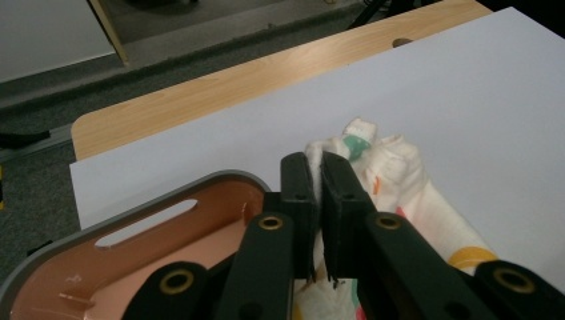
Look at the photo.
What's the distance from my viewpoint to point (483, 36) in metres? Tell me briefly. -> Point (483, 36) sits about 0.511 m away.
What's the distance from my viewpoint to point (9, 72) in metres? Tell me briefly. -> Point (9, 72) sits about 1.092 m away.
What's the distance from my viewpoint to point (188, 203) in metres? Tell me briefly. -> Point (188, 203) sits about 0.297 m away.
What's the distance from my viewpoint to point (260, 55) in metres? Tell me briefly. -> Point (260, 55) sits about 1.392 m away.
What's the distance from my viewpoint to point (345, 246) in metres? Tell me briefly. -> Point (345, 246) sits about 0.079 m away.
